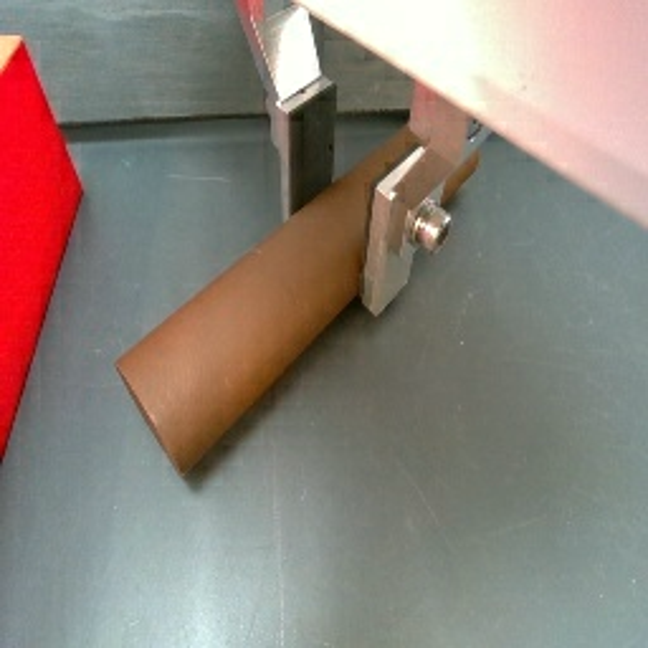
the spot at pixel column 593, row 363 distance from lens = 5.4 inches
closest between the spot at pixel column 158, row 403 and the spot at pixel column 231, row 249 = the spot at pixel column 158, row 403
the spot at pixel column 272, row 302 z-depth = 4.9 inches
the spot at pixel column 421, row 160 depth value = 4.6 inches
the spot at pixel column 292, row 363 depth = 5.3 inches
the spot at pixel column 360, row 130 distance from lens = 8.0 inches
